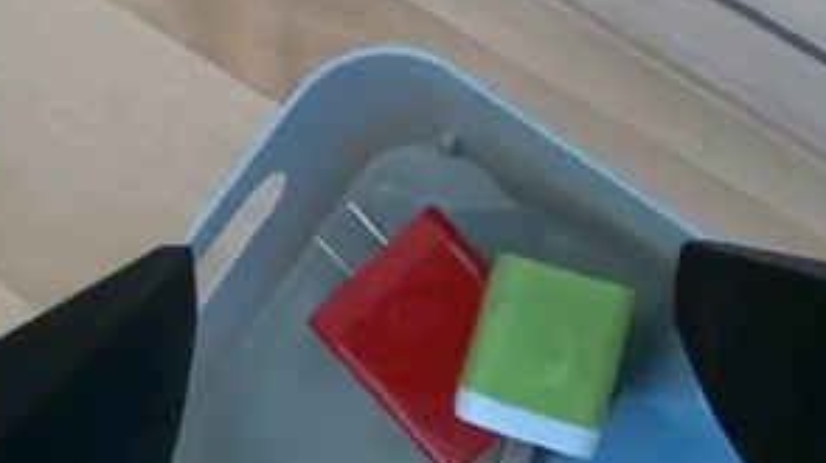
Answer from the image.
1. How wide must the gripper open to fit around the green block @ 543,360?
3 centimeters
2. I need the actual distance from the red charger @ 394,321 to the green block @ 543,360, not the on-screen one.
5 centimeters
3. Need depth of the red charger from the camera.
23 centimeters
